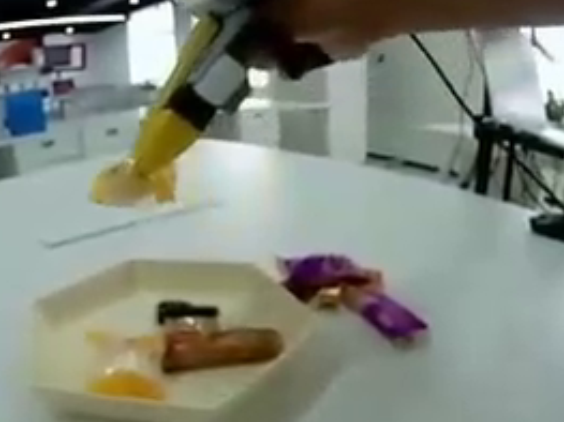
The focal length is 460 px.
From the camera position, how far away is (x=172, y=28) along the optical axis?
18.701 feet

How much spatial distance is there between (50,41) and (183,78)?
6.510 m

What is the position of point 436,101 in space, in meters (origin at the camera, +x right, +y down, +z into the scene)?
(1.664, -1.191, 4.540)

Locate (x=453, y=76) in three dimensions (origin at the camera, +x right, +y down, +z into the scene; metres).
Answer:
(1.793, -1.418, 4.284)

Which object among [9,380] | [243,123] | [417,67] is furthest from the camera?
[417,67]

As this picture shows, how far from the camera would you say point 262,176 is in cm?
92.3

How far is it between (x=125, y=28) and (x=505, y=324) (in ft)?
20.748

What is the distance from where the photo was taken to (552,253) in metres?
0.584

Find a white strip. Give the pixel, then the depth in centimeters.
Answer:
[125, 225], 60.9 centimeters

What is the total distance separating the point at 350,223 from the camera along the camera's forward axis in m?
0.646

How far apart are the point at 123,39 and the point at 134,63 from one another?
1.231 ft

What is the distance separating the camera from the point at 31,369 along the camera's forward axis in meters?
0.235

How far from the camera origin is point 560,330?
379mm

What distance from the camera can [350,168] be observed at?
3.432 ft

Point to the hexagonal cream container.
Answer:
(82, 341)

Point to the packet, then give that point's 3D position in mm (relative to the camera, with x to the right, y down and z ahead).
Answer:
(129, 181), at (-102, -22, 297)

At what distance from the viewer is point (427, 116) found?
4646mm

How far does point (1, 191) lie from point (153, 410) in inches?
33.43

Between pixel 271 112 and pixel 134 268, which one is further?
pixel 271 112

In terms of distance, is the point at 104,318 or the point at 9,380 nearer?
the point at 9,380
